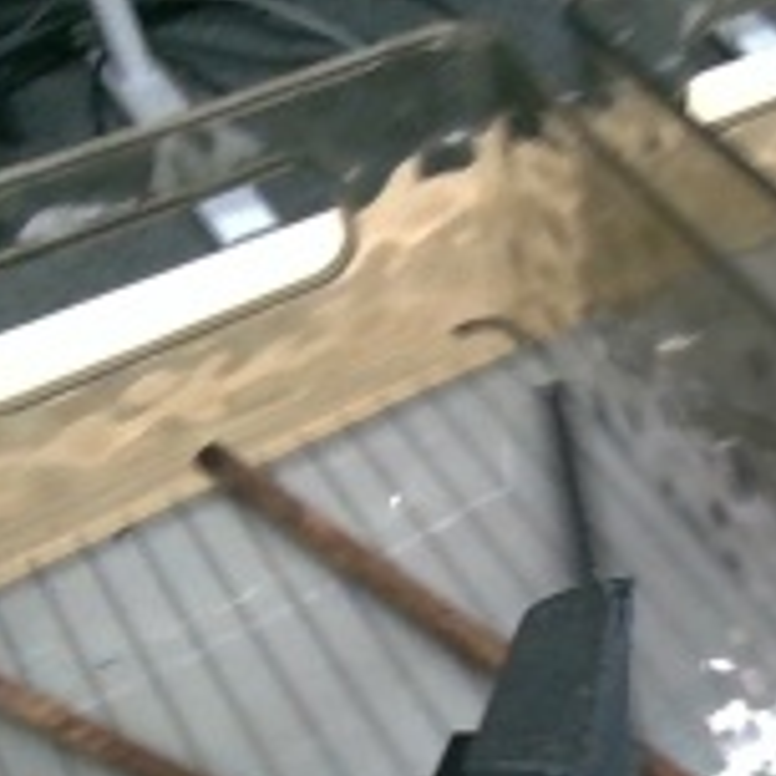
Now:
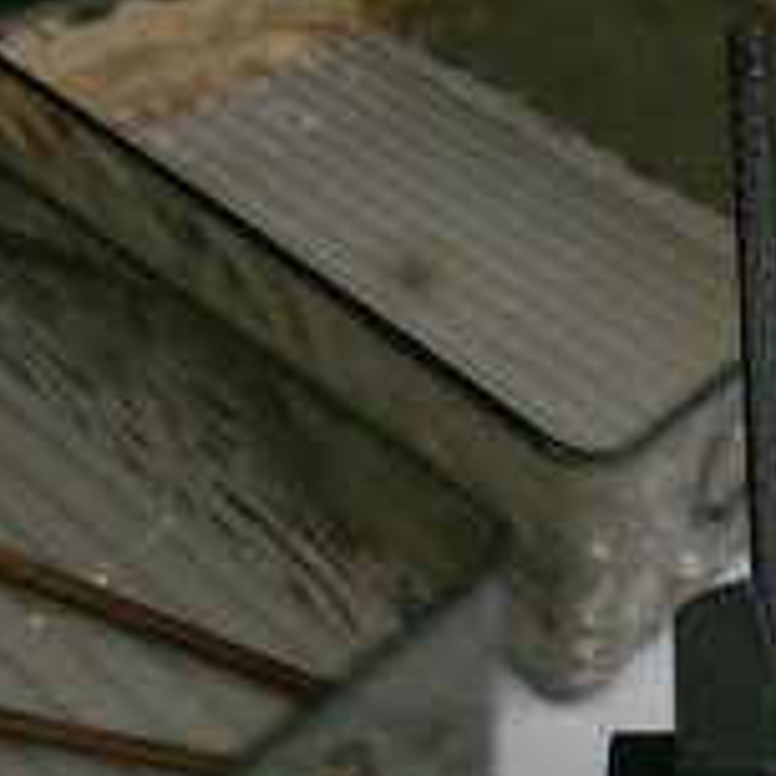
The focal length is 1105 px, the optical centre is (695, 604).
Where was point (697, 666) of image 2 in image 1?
on the gripper
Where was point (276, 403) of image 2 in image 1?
out of view
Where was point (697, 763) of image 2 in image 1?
on the gripper
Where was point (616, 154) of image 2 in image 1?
out of view
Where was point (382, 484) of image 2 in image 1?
out of view
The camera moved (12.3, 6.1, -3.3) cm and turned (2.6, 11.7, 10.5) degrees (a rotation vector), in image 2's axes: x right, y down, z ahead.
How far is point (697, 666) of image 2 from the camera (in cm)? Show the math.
Match in image 1: it moves with the camera, so can't triangulate
Estimated depth ≈ 8.9 cm
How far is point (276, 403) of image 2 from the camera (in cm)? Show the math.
Match in image 1: out of view, so can't triangulate
Estimated depth ≈ 18.7 cm
